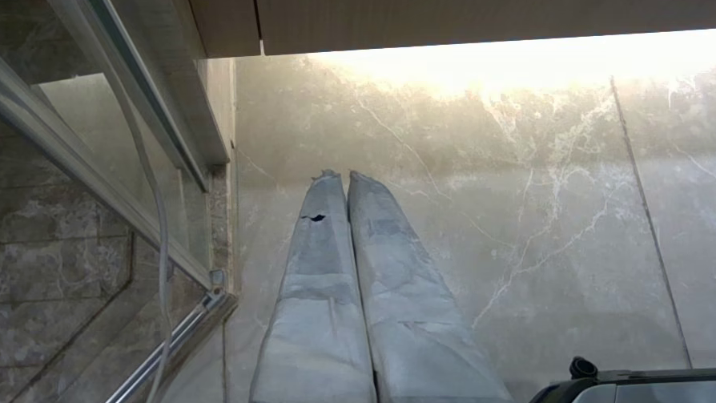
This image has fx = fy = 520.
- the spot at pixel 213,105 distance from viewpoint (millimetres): 565
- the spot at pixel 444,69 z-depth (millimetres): 813
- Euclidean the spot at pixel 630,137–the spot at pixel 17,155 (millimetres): 887
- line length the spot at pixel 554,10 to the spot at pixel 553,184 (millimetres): 282
